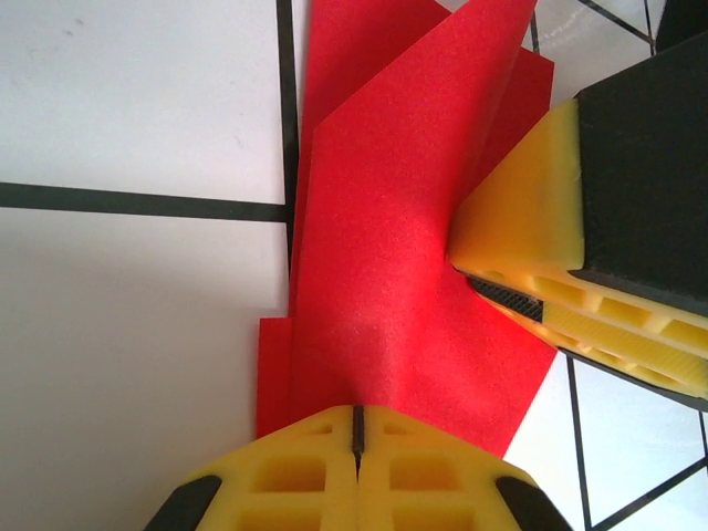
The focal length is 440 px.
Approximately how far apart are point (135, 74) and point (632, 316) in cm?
9.9

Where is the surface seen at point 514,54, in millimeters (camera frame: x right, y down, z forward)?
(52, -68, 139)

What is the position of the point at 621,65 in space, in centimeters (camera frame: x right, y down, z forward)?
(12.0, -9.0, 19.4)

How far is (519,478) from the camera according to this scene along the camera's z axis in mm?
64

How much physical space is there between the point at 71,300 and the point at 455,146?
95 mm

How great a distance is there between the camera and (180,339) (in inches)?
3.15

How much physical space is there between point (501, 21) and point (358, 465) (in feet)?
0.428

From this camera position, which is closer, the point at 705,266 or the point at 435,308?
the point at 705,266

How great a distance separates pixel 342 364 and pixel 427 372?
27 mm

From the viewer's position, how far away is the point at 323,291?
0.316 feet

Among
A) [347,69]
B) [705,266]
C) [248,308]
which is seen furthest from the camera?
[347,69]

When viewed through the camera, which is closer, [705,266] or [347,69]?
[705,266]

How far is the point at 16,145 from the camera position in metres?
0.070

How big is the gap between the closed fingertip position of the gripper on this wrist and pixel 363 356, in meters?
0.015

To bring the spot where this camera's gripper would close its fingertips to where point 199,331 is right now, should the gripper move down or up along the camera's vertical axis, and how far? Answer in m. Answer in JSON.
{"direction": "up", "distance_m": 0.022}

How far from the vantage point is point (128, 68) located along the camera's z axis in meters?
0.080

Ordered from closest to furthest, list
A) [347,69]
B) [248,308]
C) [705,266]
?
[705,266] < [248,308] < [347,69]

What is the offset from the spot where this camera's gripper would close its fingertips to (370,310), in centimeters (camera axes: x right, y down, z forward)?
(0.3, -2.5, 0.7)

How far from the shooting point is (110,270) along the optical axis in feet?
0.246

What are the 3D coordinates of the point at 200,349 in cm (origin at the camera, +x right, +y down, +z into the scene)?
(-2.8, 1.5, 8.2)

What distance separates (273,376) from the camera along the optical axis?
3.51 inches

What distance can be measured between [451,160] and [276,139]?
0.048 m

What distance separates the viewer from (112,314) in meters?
0.074

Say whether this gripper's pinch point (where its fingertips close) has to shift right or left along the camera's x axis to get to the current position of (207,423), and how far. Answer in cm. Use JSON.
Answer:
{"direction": "left", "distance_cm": 2.8}

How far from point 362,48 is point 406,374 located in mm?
83

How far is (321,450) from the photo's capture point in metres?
0.072

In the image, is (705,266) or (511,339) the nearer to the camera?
(705,266)
